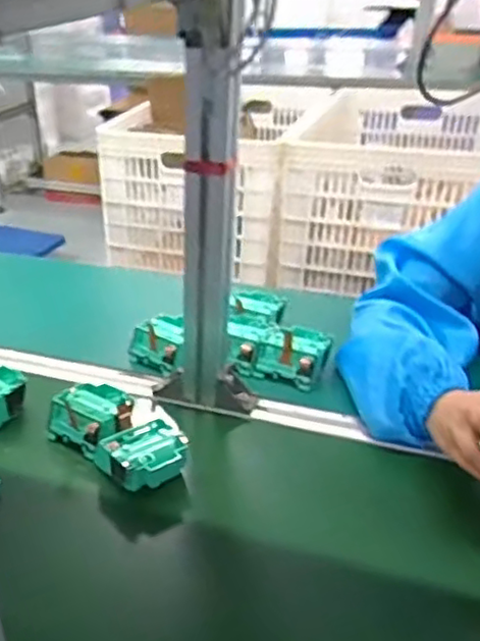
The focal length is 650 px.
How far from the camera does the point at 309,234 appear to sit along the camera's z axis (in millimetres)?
1575

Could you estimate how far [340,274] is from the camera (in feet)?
5.09

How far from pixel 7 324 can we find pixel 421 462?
40.59 inches

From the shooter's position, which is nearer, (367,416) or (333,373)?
(367,416)

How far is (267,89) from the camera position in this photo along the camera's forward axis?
7.091 ft

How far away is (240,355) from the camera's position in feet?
2.61

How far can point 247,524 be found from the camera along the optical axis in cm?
60.0

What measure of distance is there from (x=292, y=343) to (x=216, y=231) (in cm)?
18.8

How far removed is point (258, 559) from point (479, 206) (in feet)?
1.56

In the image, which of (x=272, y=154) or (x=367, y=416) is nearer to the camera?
(x=367, y=416)

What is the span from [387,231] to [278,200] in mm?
256

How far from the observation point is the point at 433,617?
0.55 metres

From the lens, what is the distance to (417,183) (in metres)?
1.46

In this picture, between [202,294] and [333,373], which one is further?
[333,373]

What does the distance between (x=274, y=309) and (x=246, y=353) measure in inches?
4.08

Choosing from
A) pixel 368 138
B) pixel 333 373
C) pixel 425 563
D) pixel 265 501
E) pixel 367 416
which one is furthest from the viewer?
pixel 368 138

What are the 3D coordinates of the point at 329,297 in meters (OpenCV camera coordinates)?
(0.196, -0.038, 1.576)

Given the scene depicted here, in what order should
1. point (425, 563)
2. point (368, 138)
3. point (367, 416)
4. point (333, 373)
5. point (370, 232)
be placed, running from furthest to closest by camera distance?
point (368, 138), point (370, 232), point (333, 373), point (367, 416), point (425, 563)

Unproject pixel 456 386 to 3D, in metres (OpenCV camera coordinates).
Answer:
(0.211, 0.073, 0.684)

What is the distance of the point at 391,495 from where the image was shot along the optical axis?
2.078ft

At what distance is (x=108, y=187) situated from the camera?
65.16 inches

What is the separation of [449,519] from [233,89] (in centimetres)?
42.3

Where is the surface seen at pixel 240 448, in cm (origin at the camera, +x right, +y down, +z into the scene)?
(-0.1, 13.8, 68.2)
